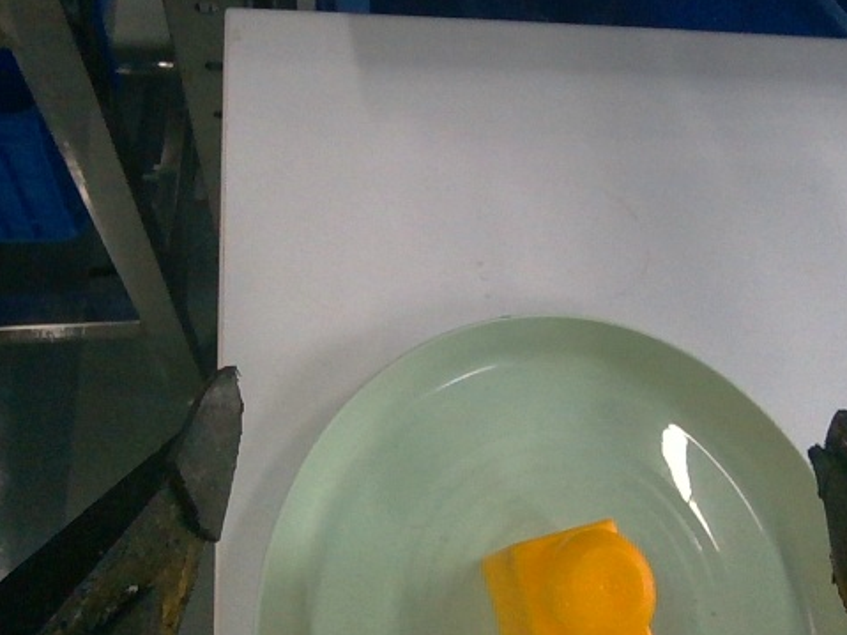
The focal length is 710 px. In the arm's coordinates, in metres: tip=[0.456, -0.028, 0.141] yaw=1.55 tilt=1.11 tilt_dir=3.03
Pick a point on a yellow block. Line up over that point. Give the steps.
Yellow block: at (573, 591)
Spot straight below the gripper: (425, 598)
Offset right in the picture ≈ 0.028 m
Offset up in the picture ≈ -0.006 m
Picture right, in the arm's axes = (cos(yaw), sin(yaw)) = (cos(1.55), sin(1.55)) = (0.021, 1.000)
Picture up, in the arm's axes = (-sin(yaw), cos(yaw)) = (-1.000, 0.021)
Move = offset right × picture right + offset up × picture up = 0.028 × (0.021, 1.000) + (-0.006) × (-1.000, 0.021) = (0.007, 0.028) m
New position = tip + move = (0.456, -0.028) + (0.007, 0.028) = (0.463, 0.000) m
Length of the move = √(0.007² + 0.028²) = 0.029 m
Lined up before the move (within 0.02 m)? 0.029 ≥ 0.02, so no
